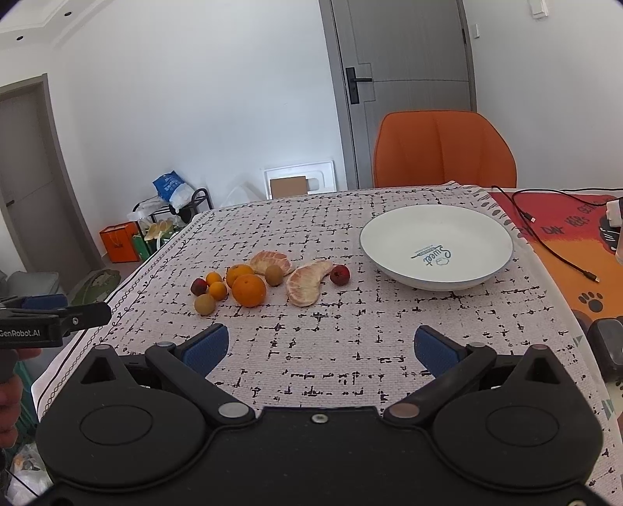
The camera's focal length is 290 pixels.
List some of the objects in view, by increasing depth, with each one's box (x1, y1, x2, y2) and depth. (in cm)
- brown longan: [194, 293, 216, 316]; 33.7 cm
- peeled citrus segment: [286, 260, 333, 307]; 34.4 cm
- dark red fruit: [330, 265, 350, 286]; 34.6 cm
- brown longan: [264, 265, 284, 287]; 37.1 cm
- dark red fruit: [190, 278, 208, 297]; 37.2 cm
- white plate: [360, 204, 513, 291]; 38.5 cm
- peeled citrus segment: [249, 251, 294, 275]; 40.7 cm
- orange chair: [373, 111, 516, 188]; 79.0 cm
- gray door: [331, 0, 473, 188]; 134.3 cm
- blue plastic bag: [153, 171, 194, 212]; 178.3 cm
- brown cardboard box: [270, 176, 308, 199]; 182.1 cm
- orange shopping bag: [100, 222, 140, 263]; 204.4 cm

